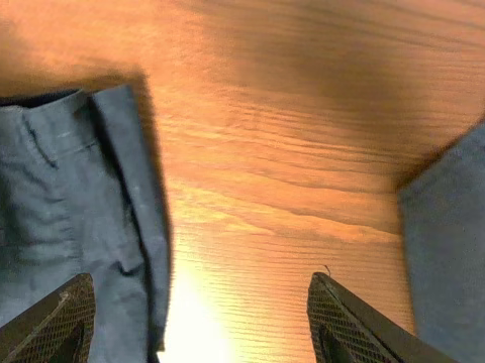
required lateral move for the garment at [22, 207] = left
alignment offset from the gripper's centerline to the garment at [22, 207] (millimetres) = 148 to the left, then 62 down
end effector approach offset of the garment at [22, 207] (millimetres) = 164
